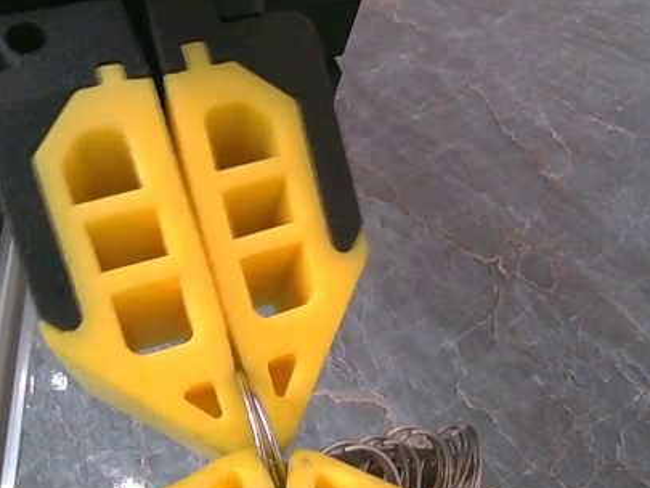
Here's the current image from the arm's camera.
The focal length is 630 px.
> The surface at (445, 53) from the surface at (381, 300), distance (m)?
Around 0.21 metres.
> quick q: the surface at (365, 368) under 0.4 metres from the cam?
yes
> Where along the depth axis is the surface at (381, 300), counting from the camera (m)?
Close to 0.31 metres.
> what depth is the surface at (466, 297) at
I need it in m.
0.30 metres.
> Give an estimate of the distance between the surface at (124, 169) and the surface at (466, 297). I need it in m.
About 0.23 metres, straight-line.
> Which has the larger distance to the camera, the surface at (124, 169) or the surface at (445, 53)?
I'd go with the surface at (445, 53).
